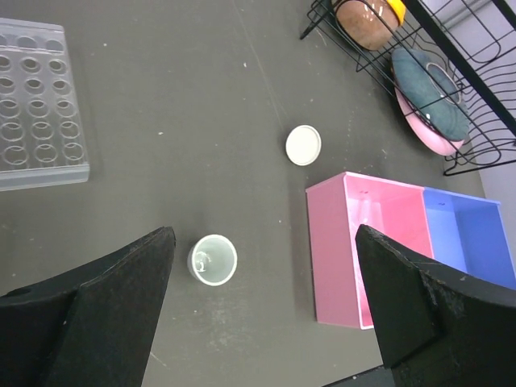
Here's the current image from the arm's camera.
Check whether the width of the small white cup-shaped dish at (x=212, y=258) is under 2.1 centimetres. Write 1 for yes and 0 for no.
0

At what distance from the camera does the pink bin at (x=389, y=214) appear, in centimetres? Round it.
47 centimetres

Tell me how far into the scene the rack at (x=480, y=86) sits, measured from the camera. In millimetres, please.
432 millimetres

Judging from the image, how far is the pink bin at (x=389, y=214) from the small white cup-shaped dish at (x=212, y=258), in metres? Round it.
0.29 metres

